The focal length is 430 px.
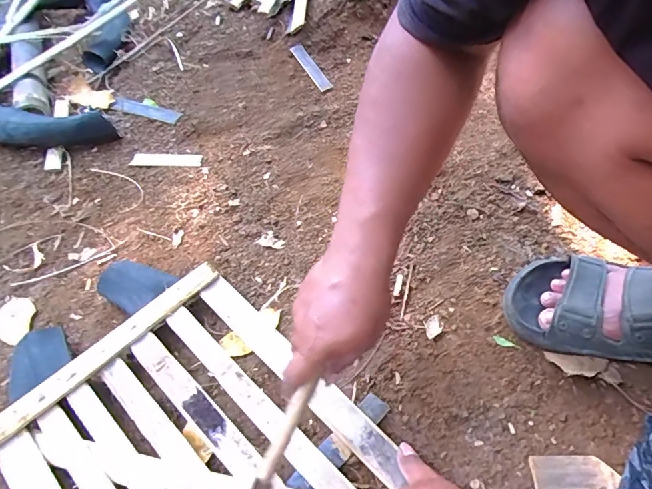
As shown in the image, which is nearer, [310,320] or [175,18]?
[310,320]

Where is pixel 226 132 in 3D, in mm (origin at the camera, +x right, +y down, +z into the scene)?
(-173, -195, 750)

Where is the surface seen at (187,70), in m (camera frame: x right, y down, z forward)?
(-0.273, -0.342, 0.846)

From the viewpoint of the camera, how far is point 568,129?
266 mm

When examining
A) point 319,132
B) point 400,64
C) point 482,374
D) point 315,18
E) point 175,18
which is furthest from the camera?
point 175,18

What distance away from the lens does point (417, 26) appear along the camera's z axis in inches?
12.75

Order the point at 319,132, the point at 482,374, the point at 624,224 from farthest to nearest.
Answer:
1. the point at 319,132
2. the point at 482,374
3. the point at 624,224

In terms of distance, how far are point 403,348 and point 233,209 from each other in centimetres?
32.2

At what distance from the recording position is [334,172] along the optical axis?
669 mm

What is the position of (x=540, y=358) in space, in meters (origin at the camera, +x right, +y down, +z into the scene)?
(0.246, 0.130, 0.495)

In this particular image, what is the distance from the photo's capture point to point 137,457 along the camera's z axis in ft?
1.481

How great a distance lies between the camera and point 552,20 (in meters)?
0.241

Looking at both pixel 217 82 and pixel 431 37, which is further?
pixel 217 82

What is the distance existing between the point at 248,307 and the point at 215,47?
0.570 meters

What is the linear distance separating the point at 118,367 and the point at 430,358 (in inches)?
14.21

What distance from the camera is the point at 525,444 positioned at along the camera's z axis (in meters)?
0.448

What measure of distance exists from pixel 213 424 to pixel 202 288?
0.167 metres

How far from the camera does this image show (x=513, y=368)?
0.493 m

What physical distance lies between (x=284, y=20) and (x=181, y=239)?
0.477 m

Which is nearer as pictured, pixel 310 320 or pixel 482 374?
pixel 310 320

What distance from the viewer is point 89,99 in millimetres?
844

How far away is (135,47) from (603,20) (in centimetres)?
95.6

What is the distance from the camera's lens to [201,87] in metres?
0.821
